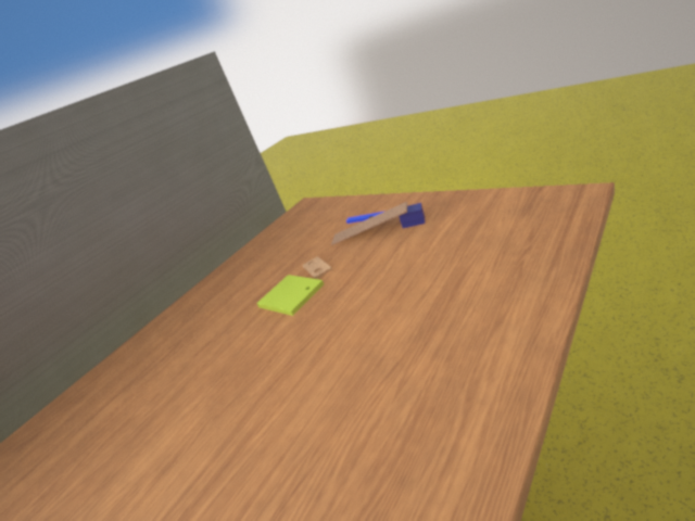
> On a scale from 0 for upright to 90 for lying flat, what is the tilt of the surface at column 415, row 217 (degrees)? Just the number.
1
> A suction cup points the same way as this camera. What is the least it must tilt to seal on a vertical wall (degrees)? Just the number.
29
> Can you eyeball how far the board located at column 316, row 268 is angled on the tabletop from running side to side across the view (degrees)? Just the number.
62
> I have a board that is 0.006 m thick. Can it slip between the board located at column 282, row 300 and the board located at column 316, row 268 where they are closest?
yep
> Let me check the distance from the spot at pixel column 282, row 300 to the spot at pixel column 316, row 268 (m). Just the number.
0.128
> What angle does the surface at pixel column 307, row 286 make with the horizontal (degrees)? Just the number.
2
